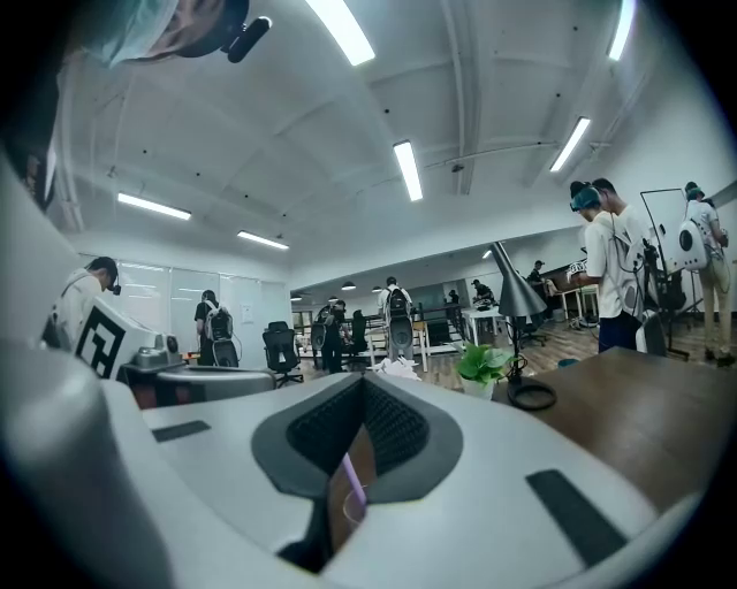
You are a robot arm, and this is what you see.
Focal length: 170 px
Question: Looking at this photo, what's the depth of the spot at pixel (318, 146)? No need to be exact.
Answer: Around 2.2 meters

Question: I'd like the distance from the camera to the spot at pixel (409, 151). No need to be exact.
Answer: Around 1.6 meters

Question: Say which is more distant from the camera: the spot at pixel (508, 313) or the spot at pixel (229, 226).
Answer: The spot at pixel (229, 226)

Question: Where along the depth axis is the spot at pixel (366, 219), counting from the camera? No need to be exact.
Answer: Around 4.1 meters

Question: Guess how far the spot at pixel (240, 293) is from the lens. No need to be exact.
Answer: Around 3.6 meters

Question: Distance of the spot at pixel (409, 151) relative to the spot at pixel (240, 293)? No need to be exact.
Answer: Around 4.4 meters

